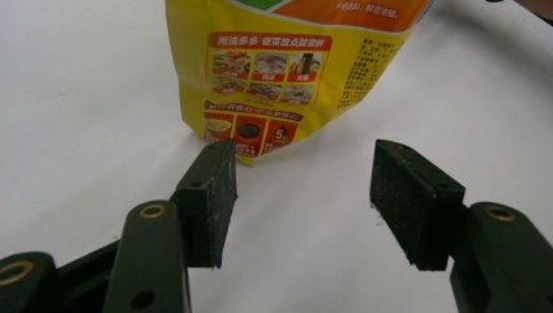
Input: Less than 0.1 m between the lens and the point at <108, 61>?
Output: no
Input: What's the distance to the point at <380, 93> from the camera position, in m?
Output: 0.244 m
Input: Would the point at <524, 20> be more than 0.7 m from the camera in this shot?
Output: no
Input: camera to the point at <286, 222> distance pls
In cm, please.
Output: 17.2 cm
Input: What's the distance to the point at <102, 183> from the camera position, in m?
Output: 0.155 m
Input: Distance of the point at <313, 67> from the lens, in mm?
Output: 125 mm
